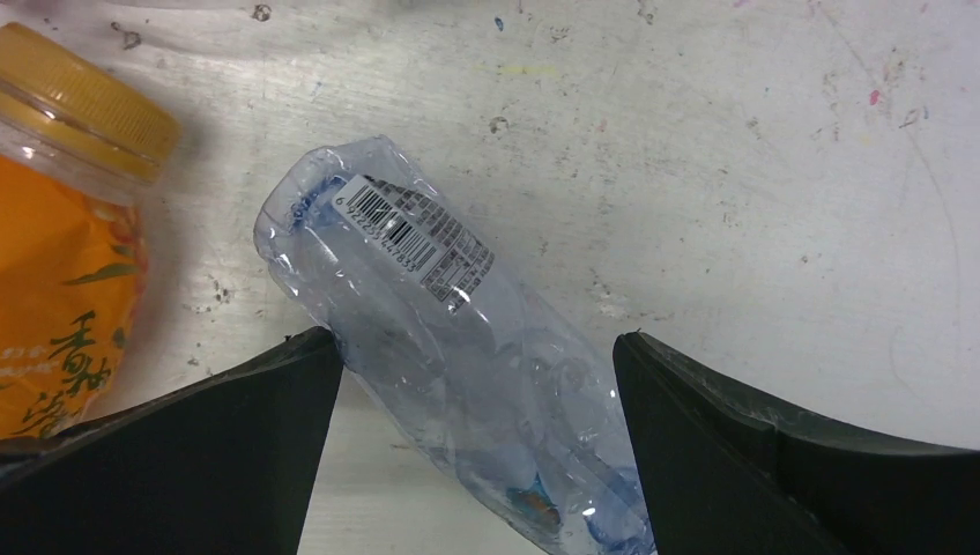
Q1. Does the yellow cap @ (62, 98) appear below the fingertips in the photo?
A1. no

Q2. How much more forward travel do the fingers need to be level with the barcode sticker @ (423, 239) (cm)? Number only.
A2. 1.1

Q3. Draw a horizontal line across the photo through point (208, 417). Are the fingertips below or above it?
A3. above

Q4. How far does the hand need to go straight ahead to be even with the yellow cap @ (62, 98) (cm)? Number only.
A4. 1.7

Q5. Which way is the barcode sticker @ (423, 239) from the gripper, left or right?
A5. left

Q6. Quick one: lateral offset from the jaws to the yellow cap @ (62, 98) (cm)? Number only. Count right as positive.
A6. -9.0

